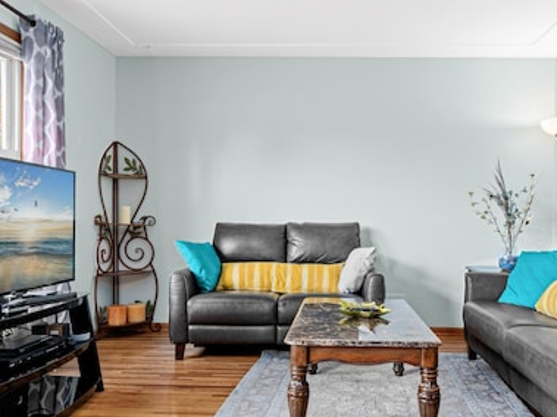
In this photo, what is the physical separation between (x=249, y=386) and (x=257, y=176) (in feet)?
7.17

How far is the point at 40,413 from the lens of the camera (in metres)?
2.46

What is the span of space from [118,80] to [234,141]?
3.99ft

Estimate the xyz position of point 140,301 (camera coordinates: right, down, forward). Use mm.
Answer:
(-1237, 859, 4662)

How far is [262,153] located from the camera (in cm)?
467

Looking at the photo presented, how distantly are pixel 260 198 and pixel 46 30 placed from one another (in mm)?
2020

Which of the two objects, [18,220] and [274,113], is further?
[274,113]

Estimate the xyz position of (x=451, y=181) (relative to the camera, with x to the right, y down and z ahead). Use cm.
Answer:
(158, -25, 440)

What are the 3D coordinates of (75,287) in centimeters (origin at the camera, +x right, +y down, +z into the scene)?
(-156, 63, 408)

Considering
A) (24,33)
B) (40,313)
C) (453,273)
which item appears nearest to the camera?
(40,313)

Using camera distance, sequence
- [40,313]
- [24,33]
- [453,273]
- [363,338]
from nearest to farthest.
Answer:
[363,338], [40,313], [24,33], [453,273]

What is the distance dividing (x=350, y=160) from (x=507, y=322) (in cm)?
233

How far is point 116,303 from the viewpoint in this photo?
4.70 metres

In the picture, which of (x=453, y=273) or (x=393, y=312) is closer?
(x=393, y=312)

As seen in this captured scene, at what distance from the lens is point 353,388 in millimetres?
2810

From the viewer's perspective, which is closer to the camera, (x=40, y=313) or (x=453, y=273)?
(x=40, y=313)

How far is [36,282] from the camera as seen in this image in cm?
275

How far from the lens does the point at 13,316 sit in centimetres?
240

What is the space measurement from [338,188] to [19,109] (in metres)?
2.49

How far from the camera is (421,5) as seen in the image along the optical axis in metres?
3.49

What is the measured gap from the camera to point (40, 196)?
281 cm

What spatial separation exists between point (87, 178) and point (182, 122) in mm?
984

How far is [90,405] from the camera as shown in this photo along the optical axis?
2735 millimetres
